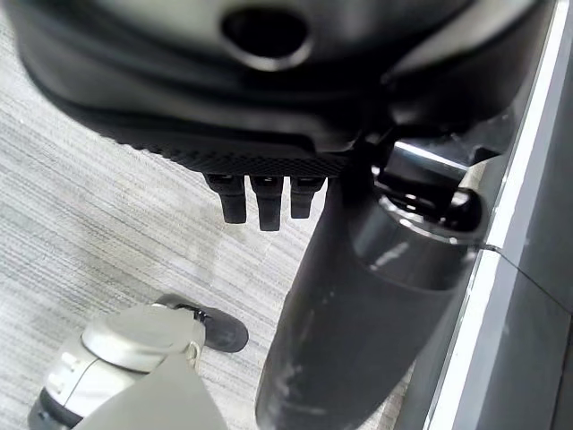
**Question:** Distance, the surface at (495,331) to the surface at (81,213)? In cm, please.
**Answer:** Looks like 85.4 centimeters.

**Question:** How much more distant from the viewpoint is the surface at (495,331) than the surface at (420,167)? In cm, please.
**Answer:** The surface at (495,331) is 52.8 centimeters farther back.

**Question:** how far away is the surface at (71,206) from the surface at (218,263)
In cm, please.
**Answer:** They're about 27.1 centimeters apart.

**Question:** Could you figure out which of the surface at (71,206) and the surface at (98,353) is farther away?
**Answer:** The surface at (71,206) is farther.

**Question:** camera to the surface at (74,184) distance pls
In cm, please.
**Answer:** Its depth is about 48.2 centimeters.

**Question:** Could you estimate how far the surface at (81,213) is from the camera? In cm, please.
**Answer:** About 48.2 centimeters from the camera.

**Question:** Tell me the distance from the camera to the surface at (218,263). In cm, please.
**Answer:** Estimated at 55.4 centimeters.

